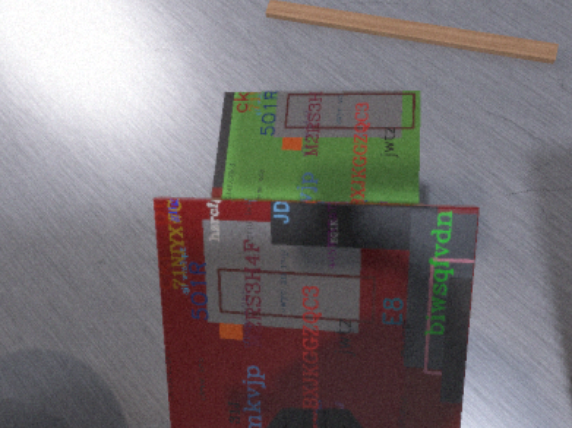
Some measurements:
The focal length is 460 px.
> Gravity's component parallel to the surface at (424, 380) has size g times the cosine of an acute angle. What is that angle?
roughly 63°
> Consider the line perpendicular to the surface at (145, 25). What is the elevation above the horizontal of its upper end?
roughly 90°
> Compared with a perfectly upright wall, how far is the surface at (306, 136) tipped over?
roughly 90°
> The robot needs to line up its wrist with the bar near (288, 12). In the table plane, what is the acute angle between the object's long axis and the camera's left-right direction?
roughly 17°
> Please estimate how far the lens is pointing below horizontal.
roughly 71°
